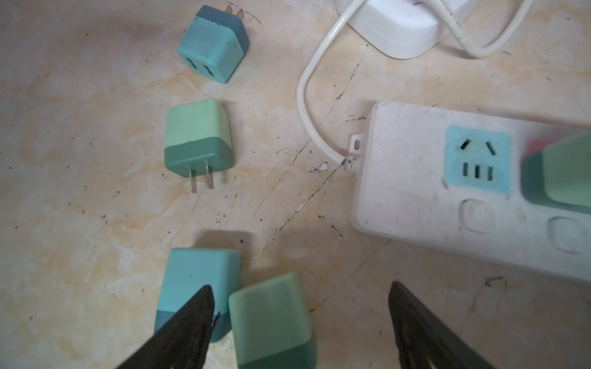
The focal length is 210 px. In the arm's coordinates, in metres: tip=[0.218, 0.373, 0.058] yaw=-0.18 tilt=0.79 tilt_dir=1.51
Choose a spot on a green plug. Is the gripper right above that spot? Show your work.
Green plug: pixel (198, 142)
Spot straight below the gripper: (302, 289)
Offset right in the picture ≈ -0.070 m
Offset up in the picture ≈ 0.086 m
Picture right, in the arm's axes = (cos(yaw), sin(yaw)) = (cos(-0.18), sin(-0.18)) = (0.984, -0.179)
Picture up, in the arm's axes = (-sin(yaw), cos(yaw)) = (0.179, 0.984)
Move = offset right · picture right + offset up · picture up = -0.070 · (0.984, -0.179) + 0.086 · (0.179, 0.984) = (-0.053, 0.097) m
Goal = tip + move = (0.218, 0.373) + (-0.053, 0.097) = (0.165, 0.470) m
Distance to move = √((-0.053)² + 0.097²) = 0.111 m
Lined up (within 0.02 m)? 0.111 ≥ 0.02, so no
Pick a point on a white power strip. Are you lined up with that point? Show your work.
White power strip: pixel (477, 222)
Spot straight below the gripper: (302, 289)
Offset right in the picture ≈ 0.093 m
Offset up in the picture ≈ 0.032 m
Picture right, in the arm's axes = (cos(yaw), sin(yaw)) = (cos(-0.18), sin(-0.18)) = (0.984, -0.179)
Picture up, in the arm's axes = (-sin(yaw), cos(yaw)) = (0.179, 0.984)
Move = offset right · picture right + offset up · picture up = 0.093 · (0.984, -0.179) + 0.032 · (0.179, 0.984) = (0.097, 0.015) m
Goal = tip + move = (0.218, 0.373) + (0.097, 0.015) = (0.315, 0.388) m
Distance to move = √(0.097² + 0.015²) = 0.098 m
Lined up (within 0.02 m)? 0.098 ≥ 0.02, so no
